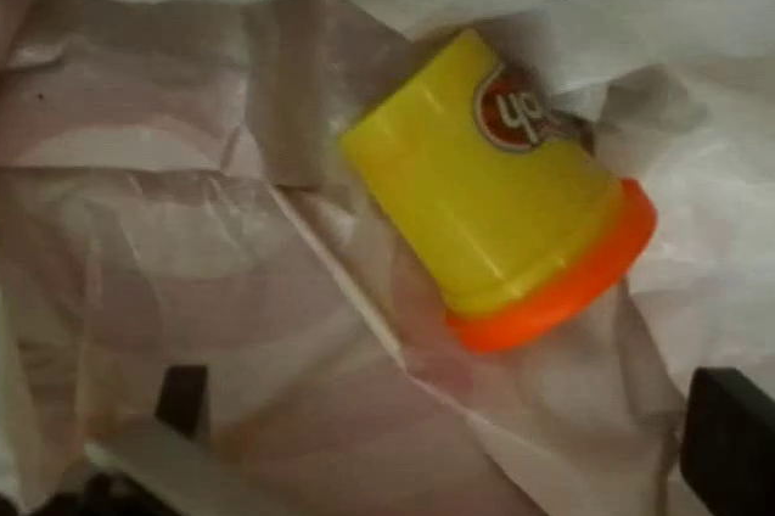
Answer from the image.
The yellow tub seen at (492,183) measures 4.0cm across.
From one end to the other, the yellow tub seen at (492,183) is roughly 5.7cm.
